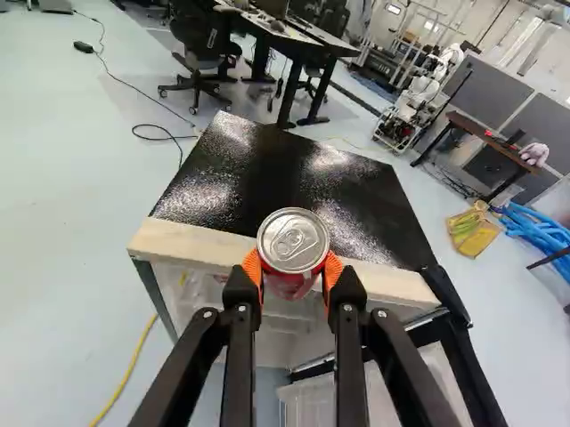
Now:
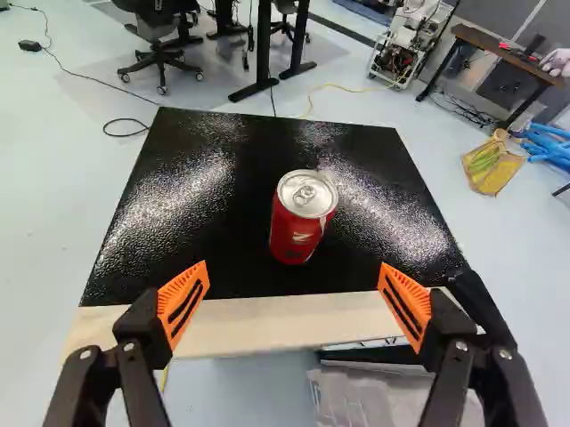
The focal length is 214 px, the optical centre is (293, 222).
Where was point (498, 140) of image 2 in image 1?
[478, 209]
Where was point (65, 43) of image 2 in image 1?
[116, 53]
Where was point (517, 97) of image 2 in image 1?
[498, 178]
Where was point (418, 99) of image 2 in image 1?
[412, 164]
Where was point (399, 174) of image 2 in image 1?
[392, 195]
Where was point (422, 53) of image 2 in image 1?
[419, 128]
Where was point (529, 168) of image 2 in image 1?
[506, 240]
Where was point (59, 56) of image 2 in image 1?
[107, 62]
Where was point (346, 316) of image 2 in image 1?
hidden
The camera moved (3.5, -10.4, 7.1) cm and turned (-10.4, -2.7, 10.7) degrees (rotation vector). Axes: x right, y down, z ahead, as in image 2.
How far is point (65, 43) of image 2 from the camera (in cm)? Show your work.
Same point in image 1: (116, 53)
Lens distortion: too large to triangulate
Estimated depth ≈ 189.2 cm
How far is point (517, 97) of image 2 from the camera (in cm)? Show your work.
Same point in image 1: (498, 178)
Lens distortion: too large to triangulate
Estimated depth ≈ 220.8 cm
